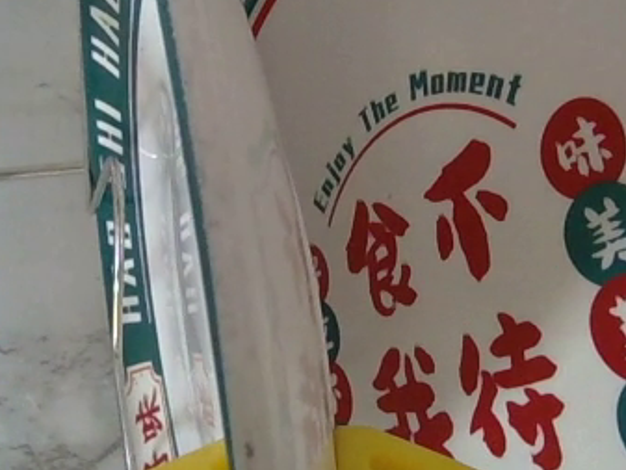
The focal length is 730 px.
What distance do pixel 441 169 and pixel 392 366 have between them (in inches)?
1.76

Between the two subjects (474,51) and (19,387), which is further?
(19,387)

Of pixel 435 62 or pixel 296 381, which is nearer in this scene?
pixel 296 381

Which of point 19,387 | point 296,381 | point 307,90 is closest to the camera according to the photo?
point 296,381

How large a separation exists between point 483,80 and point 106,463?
0.162 m

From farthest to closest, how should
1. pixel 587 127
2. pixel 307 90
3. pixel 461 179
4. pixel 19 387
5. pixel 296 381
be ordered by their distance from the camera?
pixel 19 387, pixel 307 90, pixel 461 179, pixel 587 127, pixel 296 381

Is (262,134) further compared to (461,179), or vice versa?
(461,179)

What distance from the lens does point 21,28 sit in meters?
0.241

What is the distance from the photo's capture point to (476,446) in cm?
14.1

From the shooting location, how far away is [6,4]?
0.241 metres

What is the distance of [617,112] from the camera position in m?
0.110

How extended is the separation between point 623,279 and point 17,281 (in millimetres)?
182

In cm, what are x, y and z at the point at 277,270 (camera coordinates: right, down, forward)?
(-0.3, 0.3, 6.4)

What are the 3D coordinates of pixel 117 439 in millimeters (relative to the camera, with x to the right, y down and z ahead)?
(-59, 61, 225)

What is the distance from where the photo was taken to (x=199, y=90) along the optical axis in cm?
6.3

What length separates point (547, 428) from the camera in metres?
0.126

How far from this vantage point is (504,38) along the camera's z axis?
0.125 metres

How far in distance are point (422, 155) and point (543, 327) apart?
41mm

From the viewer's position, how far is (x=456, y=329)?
0.470 feet

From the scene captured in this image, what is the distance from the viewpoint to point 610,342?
0.379ft

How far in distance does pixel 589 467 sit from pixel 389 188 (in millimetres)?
65

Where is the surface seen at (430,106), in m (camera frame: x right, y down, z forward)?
(0.023, -0.025, 0.143)
